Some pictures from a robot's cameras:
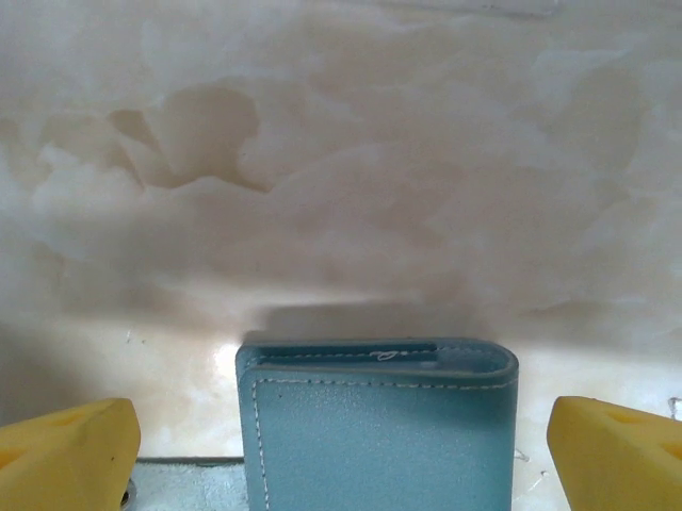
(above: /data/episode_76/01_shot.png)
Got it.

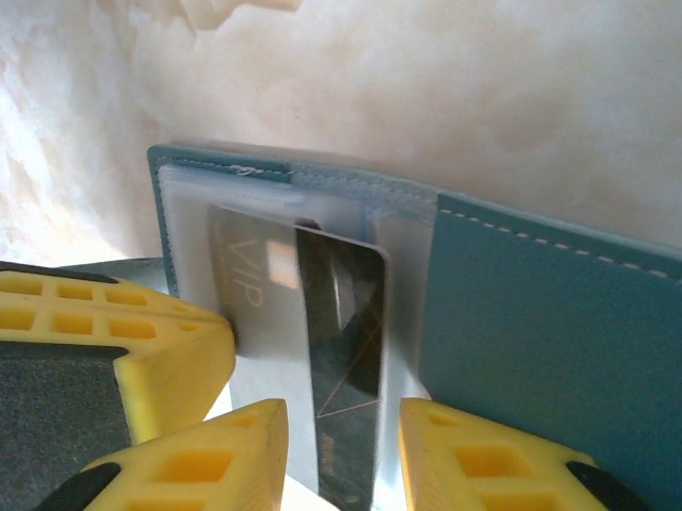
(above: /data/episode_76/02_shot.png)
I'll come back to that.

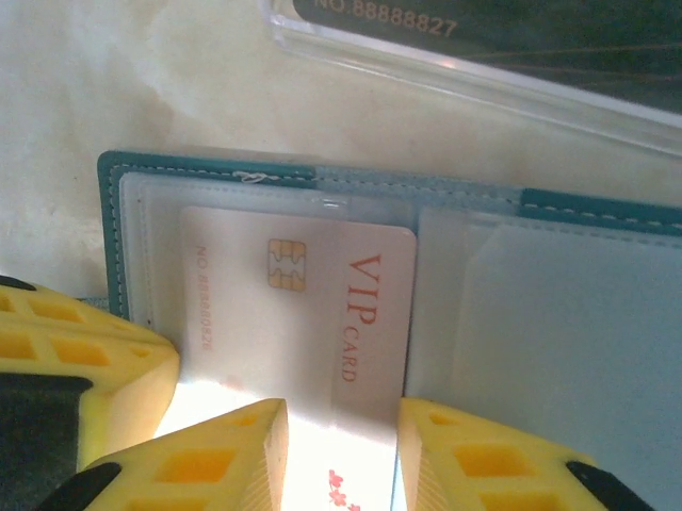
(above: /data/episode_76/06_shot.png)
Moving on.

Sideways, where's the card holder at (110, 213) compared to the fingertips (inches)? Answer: left: 2 inches
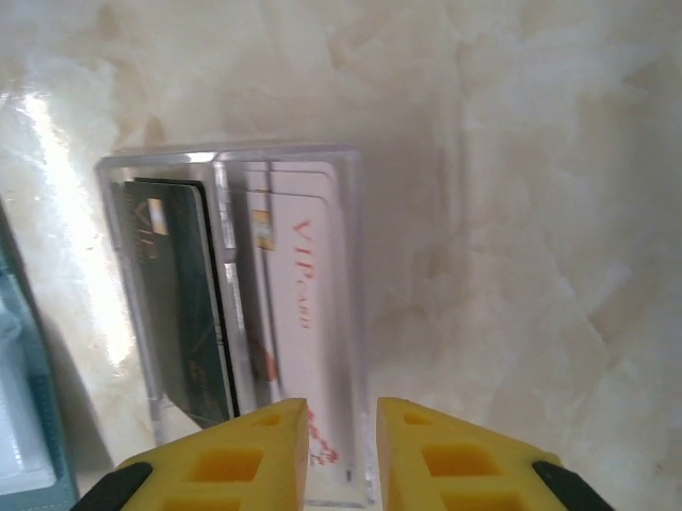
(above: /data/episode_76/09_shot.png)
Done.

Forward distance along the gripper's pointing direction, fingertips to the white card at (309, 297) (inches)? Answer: ~1 inch
